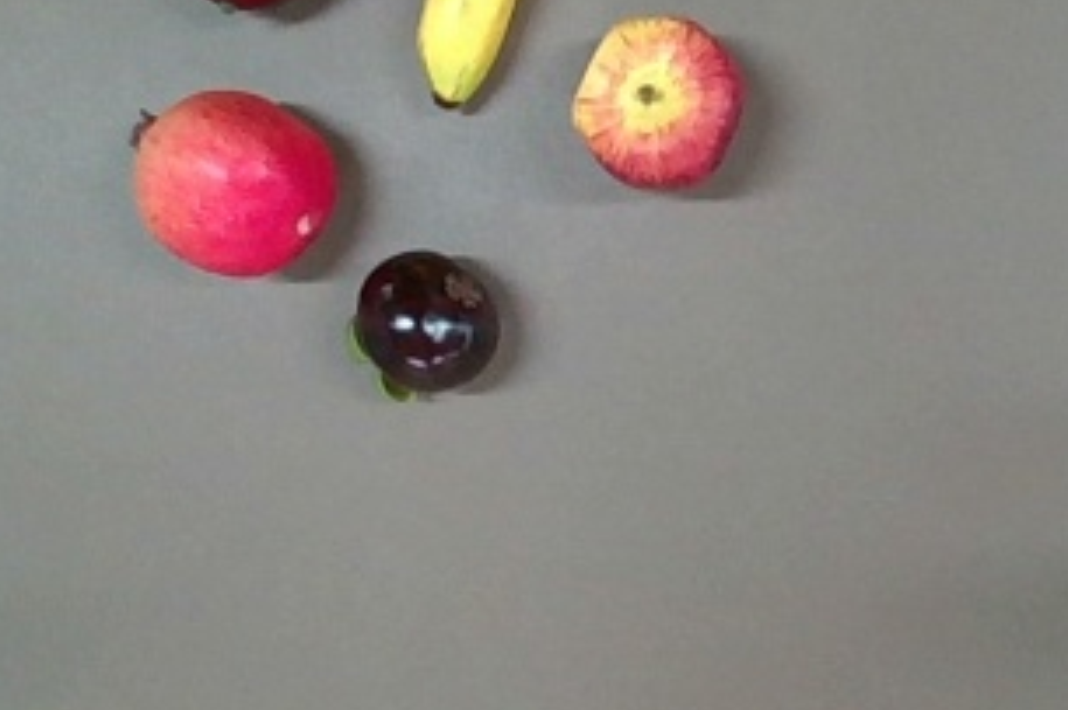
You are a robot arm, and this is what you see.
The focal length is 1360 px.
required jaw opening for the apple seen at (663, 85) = 63 mm
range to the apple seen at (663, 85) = 530 mm
